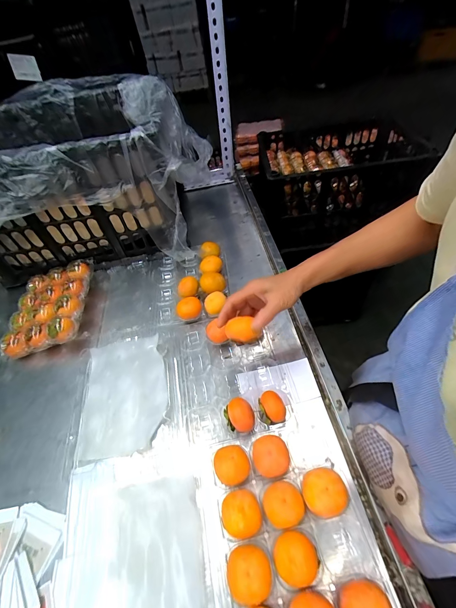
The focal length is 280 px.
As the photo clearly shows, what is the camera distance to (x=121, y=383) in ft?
1.667

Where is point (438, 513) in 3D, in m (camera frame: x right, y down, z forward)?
(0.187, 0.187, 0.252)

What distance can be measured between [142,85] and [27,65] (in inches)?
18.71

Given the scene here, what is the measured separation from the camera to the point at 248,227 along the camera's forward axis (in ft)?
2.423

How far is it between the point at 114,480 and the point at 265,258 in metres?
0.503

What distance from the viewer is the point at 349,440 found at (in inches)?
15.15

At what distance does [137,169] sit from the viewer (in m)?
0.535

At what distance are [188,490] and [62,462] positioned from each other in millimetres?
203

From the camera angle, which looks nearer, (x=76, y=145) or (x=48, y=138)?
(x=76, y=145)

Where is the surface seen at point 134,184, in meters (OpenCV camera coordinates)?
(-0.182, -0.232, 0.550)

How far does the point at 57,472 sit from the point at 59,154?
0.512m

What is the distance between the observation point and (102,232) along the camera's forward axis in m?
0.646

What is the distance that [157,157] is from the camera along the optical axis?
0.510 m

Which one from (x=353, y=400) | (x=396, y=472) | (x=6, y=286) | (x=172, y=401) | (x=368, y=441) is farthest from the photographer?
(x=6, y=286)

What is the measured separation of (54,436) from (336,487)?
42.6 centimetres

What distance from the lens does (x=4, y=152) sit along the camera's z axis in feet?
1.591

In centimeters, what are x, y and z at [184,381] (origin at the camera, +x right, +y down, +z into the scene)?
(-7.5, 13.3, 48.9)

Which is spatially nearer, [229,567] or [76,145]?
[229,567]

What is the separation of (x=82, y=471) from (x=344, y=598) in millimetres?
358

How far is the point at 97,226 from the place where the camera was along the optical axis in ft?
2.072

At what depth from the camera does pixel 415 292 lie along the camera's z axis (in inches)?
52.22

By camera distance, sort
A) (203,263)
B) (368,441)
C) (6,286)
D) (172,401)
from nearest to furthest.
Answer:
(368,441)
(172,401)
(203,263)
(6,286)

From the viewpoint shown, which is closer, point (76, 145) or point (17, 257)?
point (76, 145)
